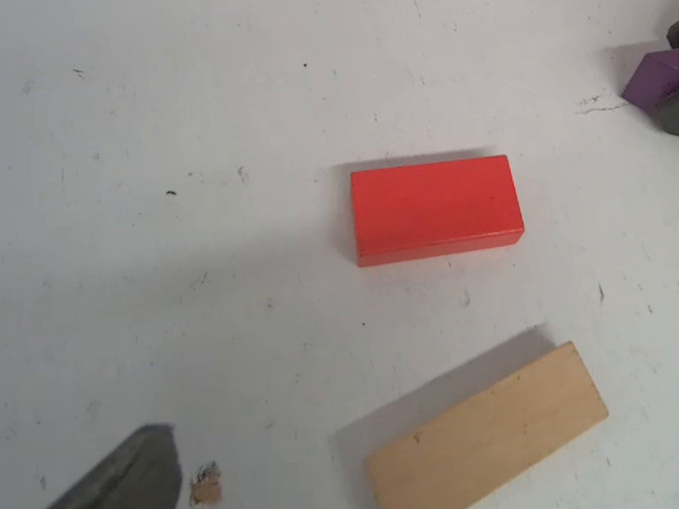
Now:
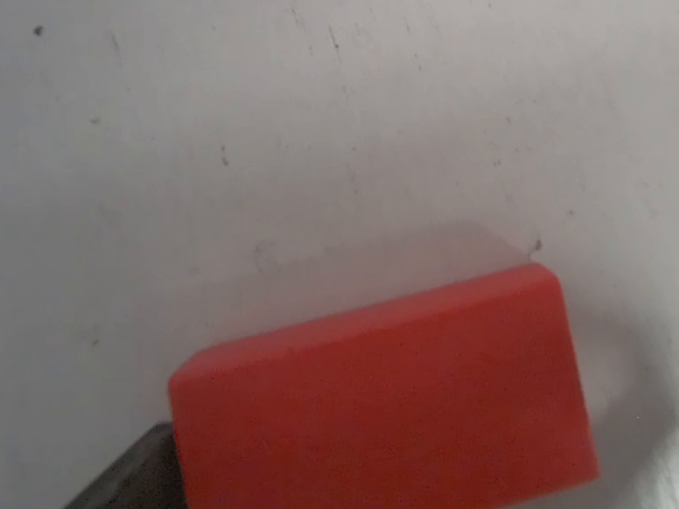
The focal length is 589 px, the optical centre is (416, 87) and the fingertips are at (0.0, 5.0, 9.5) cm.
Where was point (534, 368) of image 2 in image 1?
[497, 185]
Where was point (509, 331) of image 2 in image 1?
[490, 167]
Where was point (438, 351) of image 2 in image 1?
[460, 169]
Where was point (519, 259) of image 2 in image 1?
[496, 164]
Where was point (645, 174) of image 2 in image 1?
[553, 143]
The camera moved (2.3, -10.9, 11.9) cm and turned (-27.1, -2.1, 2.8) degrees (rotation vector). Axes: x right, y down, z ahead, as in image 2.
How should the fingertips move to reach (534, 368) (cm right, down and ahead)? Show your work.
Same point in image 1: (497, 185)
Lens distortion: small
Corrected for the turn = (497, 185) rotated by (27.1, 2.1, -2.8) degrees = (521, -106)
Disparity in y = -106 − 368 = -474 px
Pixels from centre = -106 − 87 = -193 px
Depth = (focal length × move down − pixels from centre × move ahead) / disparity = (589 × (-10.9) − (-193) × 11.9) / (-474) = (-6420.1 − (-2296.7)) / (-474) = -4123.4 / (-474) = 8.7 cm
Right of the camera ≈ 1.7 cm
Down from the camera ≈ 3.9 cm
From the fingertips = (right, down, depth) − fingertips = (1.7, 3.9, 8.7) − (0.0, 5.0, 9.5) = (1.7, -1.1, -0.8) cm
Would the fingertips close on that exact spot? maybe
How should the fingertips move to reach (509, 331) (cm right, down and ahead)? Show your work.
Same point in image 1: (490, 167)
Lens distortion: small
Corrected for the turn = (490, 167) rotated by (27.1, 2.1, -2.8) degrees = (514, -125)
Disparity in y = -125 − 331 = -456 px
Pixels from centre = -125 − 87 = -212 px
Depth = (focal length × move down − pixels from centre × move ahead) / disparity = (589 × (-10.9) − (-212) × 11.9) / (-456) = (-6420.1 − (-2522.8)) / (-456) = -3897.3 / (-456) = 8.5 cm
Right of the camera ≈ 1.3 cm
Down from the camera ≈ 3.3 cm
From the fingertips = (right, down, depth) − fingertips = (1.3, 3.3, 8.5) − (0.0, 5.0, 9.5) = (1.3, -1.7, -1.0) cm
Would the fingertips close on that exact spot? no
